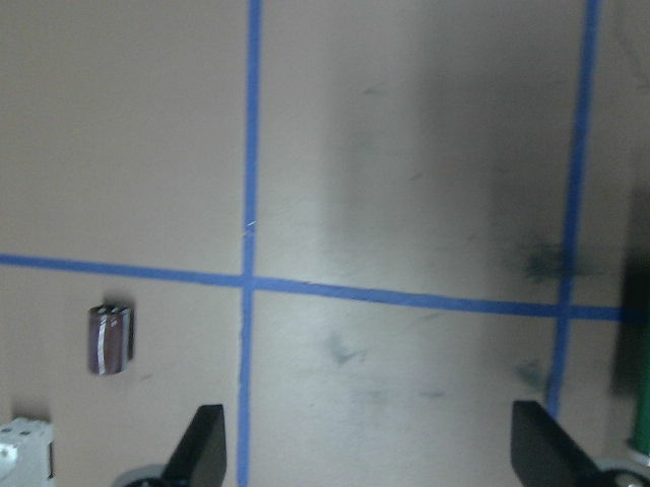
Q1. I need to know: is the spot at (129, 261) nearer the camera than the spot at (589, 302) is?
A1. No.

